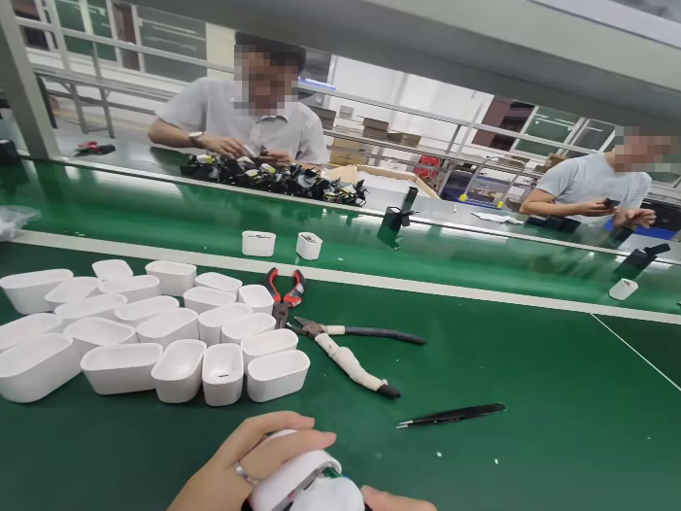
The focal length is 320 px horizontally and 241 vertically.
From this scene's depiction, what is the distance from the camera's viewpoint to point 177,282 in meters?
0.363

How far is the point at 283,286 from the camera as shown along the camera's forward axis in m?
0.431

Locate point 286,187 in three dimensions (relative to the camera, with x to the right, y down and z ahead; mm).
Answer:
(-140, -240, 909)

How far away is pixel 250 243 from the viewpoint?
518mm

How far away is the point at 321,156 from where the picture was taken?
1.349 meters

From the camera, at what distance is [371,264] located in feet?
1.886

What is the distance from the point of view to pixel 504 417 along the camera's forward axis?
0.274 metres

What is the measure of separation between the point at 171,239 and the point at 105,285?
388 mm

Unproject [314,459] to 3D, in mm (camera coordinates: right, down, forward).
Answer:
(-14, 150, 169)

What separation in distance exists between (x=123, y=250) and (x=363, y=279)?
321 mm

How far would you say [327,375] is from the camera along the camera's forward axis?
0.988 feet

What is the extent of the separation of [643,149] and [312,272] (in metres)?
1.595

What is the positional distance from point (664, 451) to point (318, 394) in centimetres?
33.7

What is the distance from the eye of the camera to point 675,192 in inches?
258.67

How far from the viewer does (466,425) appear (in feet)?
0.857

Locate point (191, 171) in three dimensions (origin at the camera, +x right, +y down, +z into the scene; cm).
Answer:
(-37.4, -27.8, 88.9)

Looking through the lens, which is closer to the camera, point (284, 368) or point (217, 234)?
point (284, 368)

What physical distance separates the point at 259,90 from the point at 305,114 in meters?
0.171

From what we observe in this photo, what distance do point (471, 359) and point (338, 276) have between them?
0.831 ft
